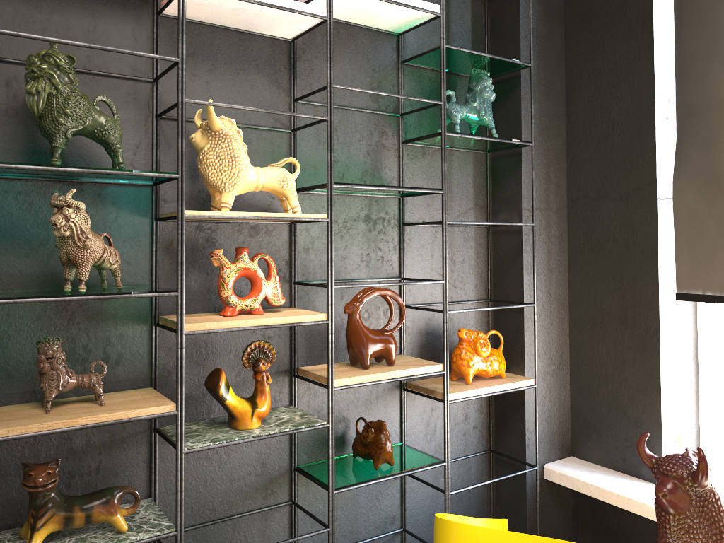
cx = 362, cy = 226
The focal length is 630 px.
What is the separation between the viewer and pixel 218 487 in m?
2.11

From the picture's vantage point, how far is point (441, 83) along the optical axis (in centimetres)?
236

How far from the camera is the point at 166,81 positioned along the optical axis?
2.05 metres

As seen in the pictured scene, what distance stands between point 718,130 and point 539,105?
2.41 feet

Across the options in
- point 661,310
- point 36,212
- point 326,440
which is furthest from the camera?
point 661,310

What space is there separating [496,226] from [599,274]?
0.49 metres

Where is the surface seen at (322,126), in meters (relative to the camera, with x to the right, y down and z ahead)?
(-0.15, -0.38, 2.38)

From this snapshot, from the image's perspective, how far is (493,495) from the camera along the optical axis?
2.82m

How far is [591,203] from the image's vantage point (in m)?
2.77

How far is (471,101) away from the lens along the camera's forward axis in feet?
8.56

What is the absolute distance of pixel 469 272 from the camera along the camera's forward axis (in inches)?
109

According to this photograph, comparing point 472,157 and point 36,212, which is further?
point 472,157

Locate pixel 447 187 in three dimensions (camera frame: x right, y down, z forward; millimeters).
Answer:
(374, -167, 2719)

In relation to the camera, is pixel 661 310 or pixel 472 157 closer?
pixel 661 310

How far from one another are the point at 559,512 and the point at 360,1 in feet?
7.64

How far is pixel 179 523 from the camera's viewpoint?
176 centimetres

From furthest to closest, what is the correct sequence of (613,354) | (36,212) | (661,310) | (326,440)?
(613,354) > (661,310) > (326,440) > (36,212)

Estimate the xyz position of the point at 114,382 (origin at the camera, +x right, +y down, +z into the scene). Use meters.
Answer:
(-0.77, 0.48, 1.94)

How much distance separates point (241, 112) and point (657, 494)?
175 cm

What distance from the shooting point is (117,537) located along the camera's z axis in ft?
5.61

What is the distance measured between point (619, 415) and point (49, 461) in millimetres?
2161

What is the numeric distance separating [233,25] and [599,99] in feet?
5.25

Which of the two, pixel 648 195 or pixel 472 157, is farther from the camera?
pixel 472 157
